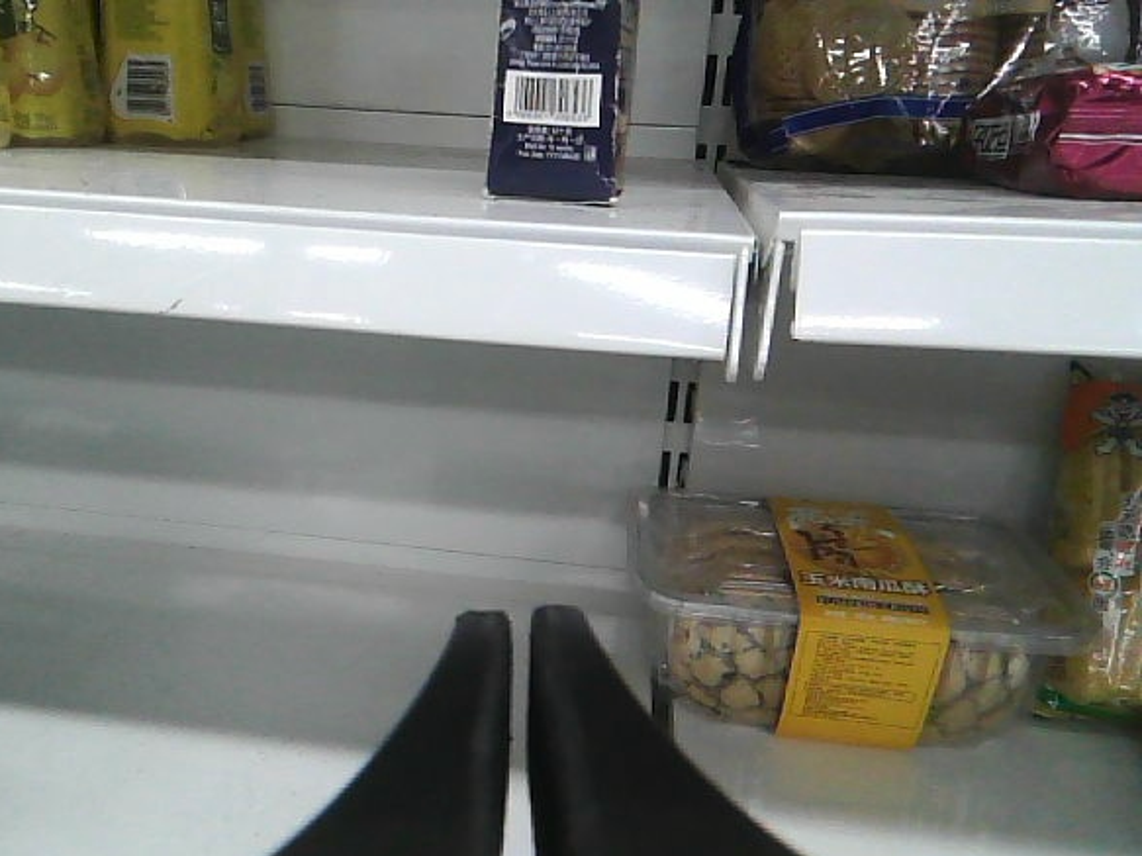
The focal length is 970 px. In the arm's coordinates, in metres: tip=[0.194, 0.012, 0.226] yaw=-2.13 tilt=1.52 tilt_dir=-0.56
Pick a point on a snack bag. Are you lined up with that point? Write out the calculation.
Snack bag: pixel (860, 87)
Spot straight below the gripper: (515, 678)
Gap right in the image ≈ 0.165 m
Gap up in the image ≈ 0.386 m
Image right, in the arm's axes = (cos(yaw), sin(yaw)) = (cos(-2.13), sin(-2.13)) = (-0.531, -0.848)
Image up, in the arm's axes = (-sin(yaw), cos(yaw)) = (0.848, -0.531)
Move = gap right × image right + gap up × image up = 0.165 × (-0.531, -0.848) + 0.386 × (0.848, -0.531) = (0.240, -0.345) m
Goal = tip + move = (0.194, 0.012) + (0.240, -0.345) = (0.434, -0.333) m
Length of the move = √(0.240² + (-0.345)²) = 0.420 m
Lined up (within 0.02 m)? 0.420 ≥ 0.02, so no
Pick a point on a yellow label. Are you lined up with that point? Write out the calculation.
Yellow label: pixel (874, 625)
Spot straight below the gripper: (515, 678)
Gap right in the image ≈ 0.192 m
Gap up in the image ≈ 0.308 m
Image right, in the arm's axes = (cos(yaw), sin(yaw)) = (cos(-2.13), sin(-2.13)) = (-0.531, -0.848)
Image up, in the arm's axes = (-sin(yaw), cos(yaw)) = (0.848, -0.531)
Move = gap right × image right + gap up × image up = 0.192 × (-0.531, -0.848) + 0.308 × (0.848, -0.531) = (0.159, -0.326) m
Goal = tip + move = (0.194, 0.012) + (0.159, -0.326) = (0.353, -0.314) m
Length of the move = √(0.159² + (-0.326)²) = 0.363 m
Lined up (within 0.02 m)? 0.363 ≥ 0.02, so no
